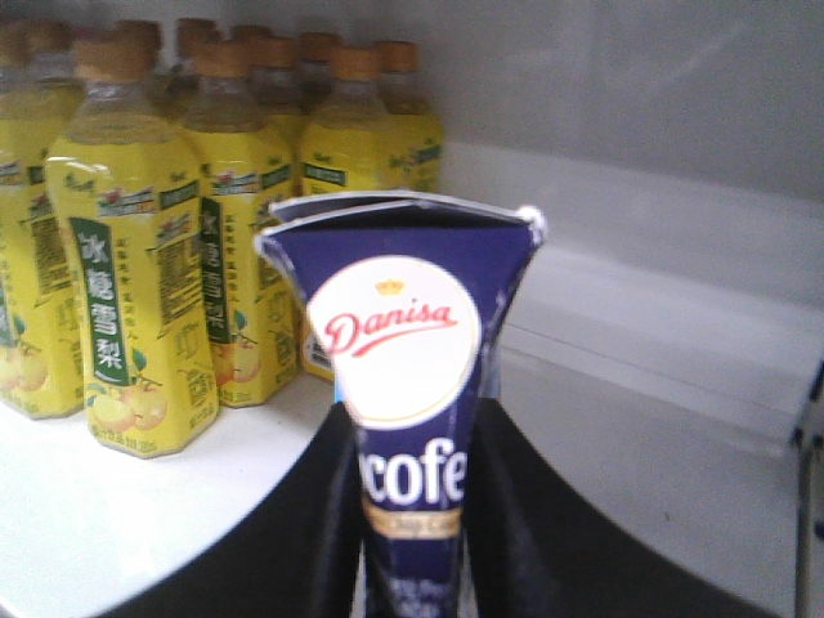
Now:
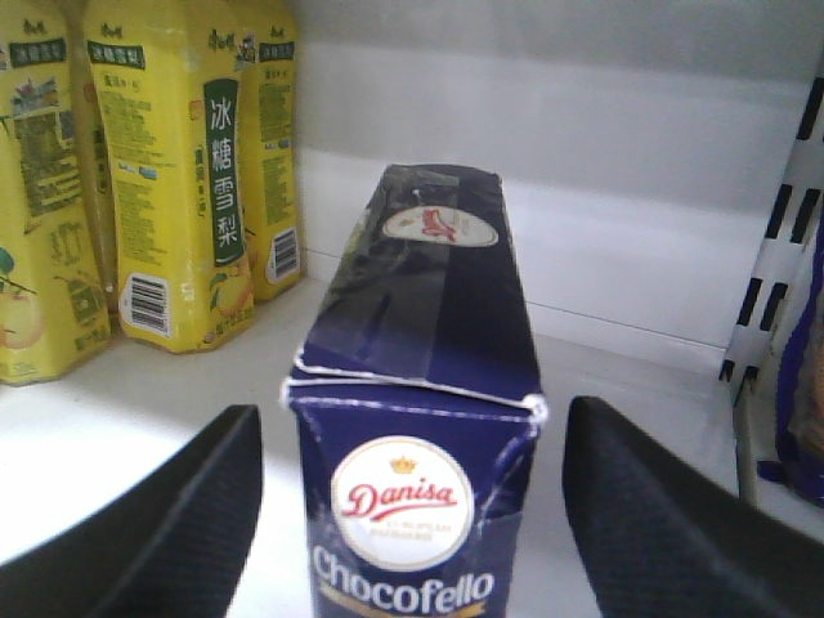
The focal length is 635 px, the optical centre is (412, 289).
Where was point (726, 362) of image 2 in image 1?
[796, 430]
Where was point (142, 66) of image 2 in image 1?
[343, 184]
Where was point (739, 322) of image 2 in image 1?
[810, 396]
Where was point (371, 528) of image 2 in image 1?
moved
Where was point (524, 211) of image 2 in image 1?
[625, 289]
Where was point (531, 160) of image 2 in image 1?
[633, 248]
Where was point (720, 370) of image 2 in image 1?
[791, 436]
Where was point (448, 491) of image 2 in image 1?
moved
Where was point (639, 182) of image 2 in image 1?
[726, 274]
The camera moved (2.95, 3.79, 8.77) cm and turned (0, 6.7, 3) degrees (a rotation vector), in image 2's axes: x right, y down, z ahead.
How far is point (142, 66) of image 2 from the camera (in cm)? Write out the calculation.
Match in image 1: (343, 184)
Lens distortion: small
Without the rotation = (343, 184) rotated by (0, -6.7, -3) degrees = (261, 188)
Parallax in y = 188 - 66 = 122 px
Pixels from centre = 188 - 289 = -101 px
Depth = (focal length * move down - pixels from centre * move ahead) / parallax = (635 * 3.79 - (-101) * 8.77) / 122 = (2406.65 - (-885.77)) / 122 = 3292.42 / 122 = 27.0 cm
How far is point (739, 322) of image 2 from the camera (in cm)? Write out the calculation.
Match in image 1: (810, 396)
Lens distortion: small
Without the rotation = (810, 396) rotated by (0, -6.7, -3) degrees = (718, 372)
Parallax in y = 372 - 322 = 50 px
Pixels from centre = 372 - 289 = 83 px
Depth = (focal length * move down - pixels from centre * move ahead) / parallax = (635 * 3.79 - 83 * 8.77) / 50 = (2406.65 - 727.91) / 50 = 1678.74 / 50 = 33.6 cm
